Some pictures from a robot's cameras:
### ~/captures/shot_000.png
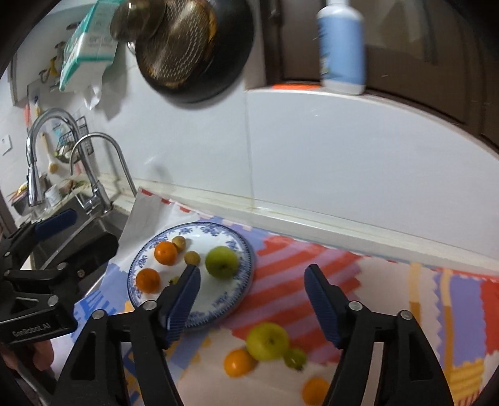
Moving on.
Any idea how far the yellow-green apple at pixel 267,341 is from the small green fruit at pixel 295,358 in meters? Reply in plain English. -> I get 0.041 m.
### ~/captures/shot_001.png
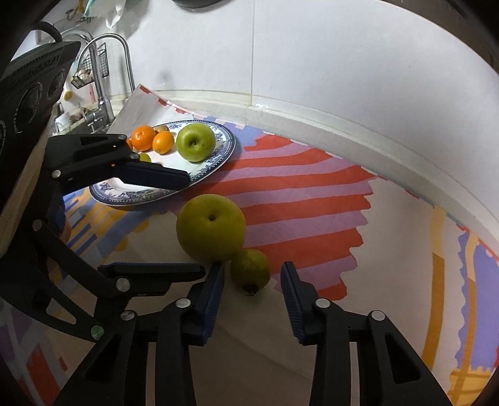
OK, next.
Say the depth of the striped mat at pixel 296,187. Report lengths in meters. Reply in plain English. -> Estimated at 0.203 m.
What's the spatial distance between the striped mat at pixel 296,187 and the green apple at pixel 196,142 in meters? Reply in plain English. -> Close to 0.126 m.
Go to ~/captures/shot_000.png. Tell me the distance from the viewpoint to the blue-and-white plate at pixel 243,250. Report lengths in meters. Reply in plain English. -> Close to 0.317 m.
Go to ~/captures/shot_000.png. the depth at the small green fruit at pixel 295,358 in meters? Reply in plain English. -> Somewhere near 0.166 m.
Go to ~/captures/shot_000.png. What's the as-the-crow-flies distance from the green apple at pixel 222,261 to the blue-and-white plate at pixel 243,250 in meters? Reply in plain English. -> 0.059 m or so.
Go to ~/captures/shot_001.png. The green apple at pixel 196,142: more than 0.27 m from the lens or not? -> No
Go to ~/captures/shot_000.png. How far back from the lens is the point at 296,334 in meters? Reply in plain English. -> Its depth is about 0.209 m.
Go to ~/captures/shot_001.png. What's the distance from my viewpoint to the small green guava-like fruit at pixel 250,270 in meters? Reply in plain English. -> Estimated at 0.115 m.
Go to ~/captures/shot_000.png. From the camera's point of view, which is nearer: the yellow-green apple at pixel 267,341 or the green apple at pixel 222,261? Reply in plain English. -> The yellow-green apple is the nearer one.
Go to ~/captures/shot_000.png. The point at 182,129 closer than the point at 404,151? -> No
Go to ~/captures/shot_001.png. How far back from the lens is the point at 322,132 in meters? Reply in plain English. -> I'd estimate 0.227 m.
